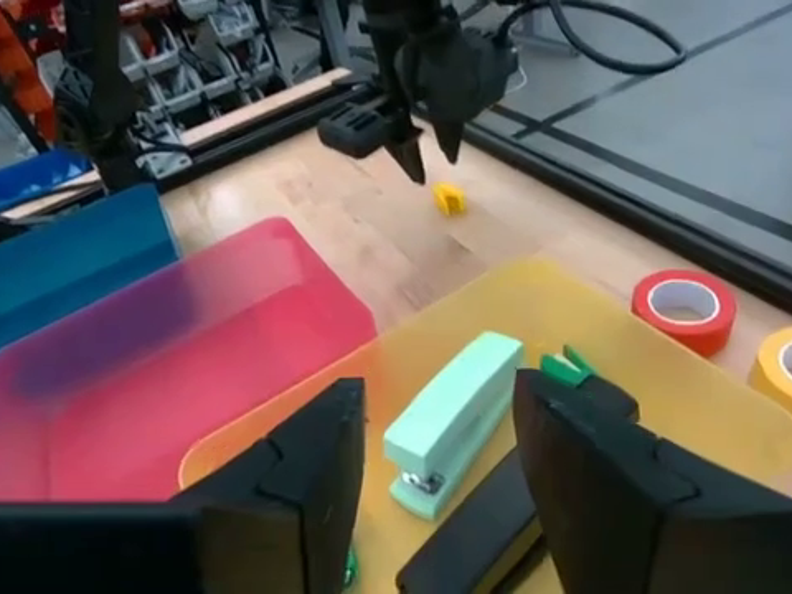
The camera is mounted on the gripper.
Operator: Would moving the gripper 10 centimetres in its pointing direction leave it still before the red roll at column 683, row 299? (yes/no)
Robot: Yes.
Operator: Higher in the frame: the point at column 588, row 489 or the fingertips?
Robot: The fingertips.
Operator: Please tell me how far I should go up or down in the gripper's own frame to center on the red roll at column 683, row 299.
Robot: 6.9 centimetres down.
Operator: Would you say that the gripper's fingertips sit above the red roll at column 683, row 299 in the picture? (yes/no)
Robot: No.
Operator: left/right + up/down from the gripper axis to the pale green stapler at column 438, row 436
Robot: 1.5 centimetres to the right, 10.5 centimetres down.
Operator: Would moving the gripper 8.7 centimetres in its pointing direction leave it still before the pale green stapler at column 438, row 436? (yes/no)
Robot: Yes.
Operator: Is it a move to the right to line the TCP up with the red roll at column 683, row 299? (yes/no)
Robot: Yes.
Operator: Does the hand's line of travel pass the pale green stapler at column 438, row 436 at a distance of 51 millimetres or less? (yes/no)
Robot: No.
